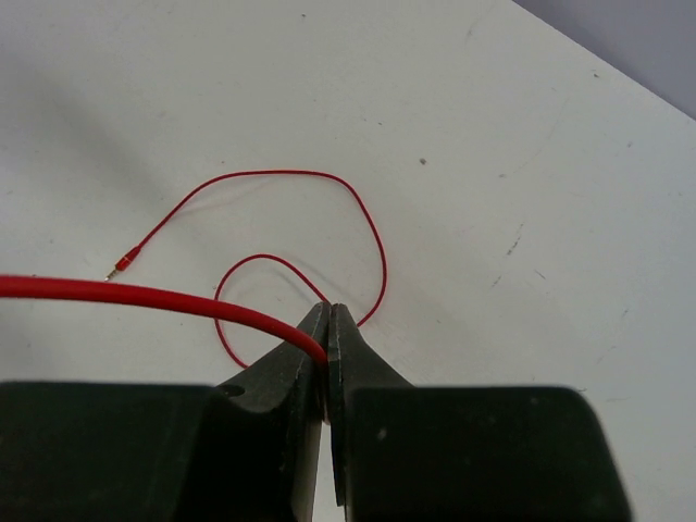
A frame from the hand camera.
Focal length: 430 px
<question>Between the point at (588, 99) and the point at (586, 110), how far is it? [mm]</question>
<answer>13 mm</answer>
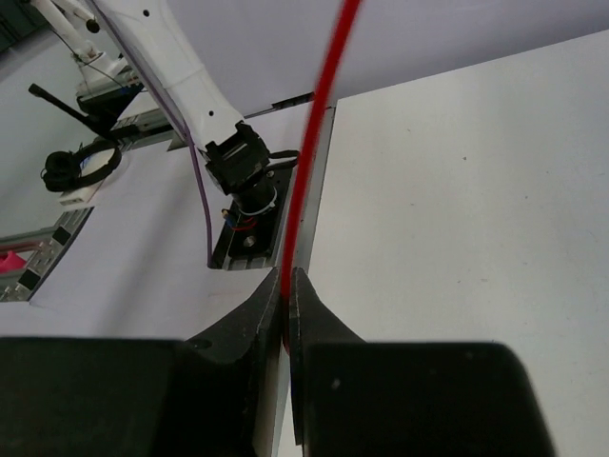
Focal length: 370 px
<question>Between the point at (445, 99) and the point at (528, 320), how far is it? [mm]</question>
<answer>414 mm</answer>
